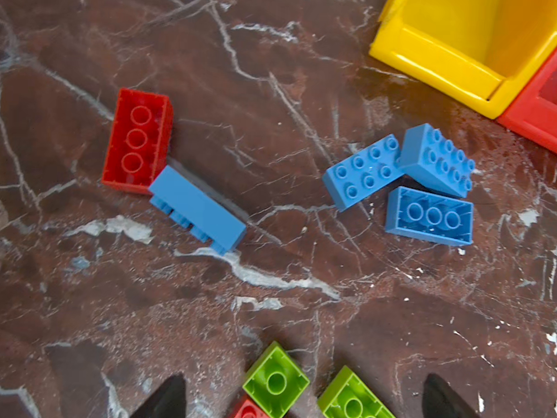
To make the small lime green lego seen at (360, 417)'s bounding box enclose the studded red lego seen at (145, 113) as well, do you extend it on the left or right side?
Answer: Left.
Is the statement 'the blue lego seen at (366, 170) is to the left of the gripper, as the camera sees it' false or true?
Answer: False.
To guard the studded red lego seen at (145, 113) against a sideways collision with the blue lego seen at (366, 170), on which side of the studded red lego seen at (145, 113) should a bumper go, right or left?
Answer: Right.
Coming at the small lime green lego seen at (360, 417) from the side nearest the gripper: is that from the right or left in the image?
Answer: Left.
